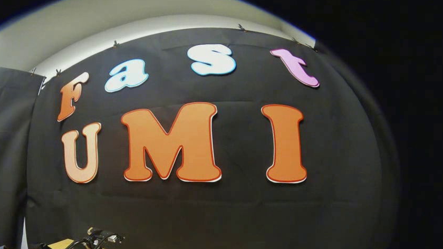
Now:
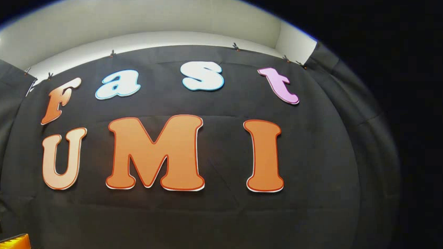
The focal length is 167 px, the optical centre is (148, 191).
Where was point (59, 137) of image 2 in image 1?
[76, 133]
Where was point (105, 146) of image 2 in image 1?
[120, 139]
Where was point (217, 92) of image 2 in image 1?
[229, 76]
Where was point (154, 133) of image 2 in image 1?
[167, 124]
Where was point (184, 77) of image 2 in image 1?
[193, 62]
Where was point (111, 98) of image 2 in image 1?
[121, 90]
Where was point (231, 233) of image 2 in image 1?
[249, 225]
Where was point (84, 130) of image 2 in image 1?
[98, 124]
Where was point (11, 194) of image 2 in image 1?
[38, 189]
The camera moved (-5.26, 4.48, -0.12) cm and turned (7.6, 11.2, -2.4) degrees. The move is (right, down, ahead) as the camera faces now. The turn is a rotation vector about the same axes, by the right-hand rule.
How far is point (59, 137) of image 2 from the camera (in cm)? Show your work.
In image 1: (76, 133)
Lens distortion: too large to triangulate
Depth ≈ 66.2 cm
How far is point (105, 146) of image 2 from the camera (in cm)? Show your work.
In image 1: (120, 139)
Lens distortion: too large to triangulate
Depth ≈ 61.2 cm
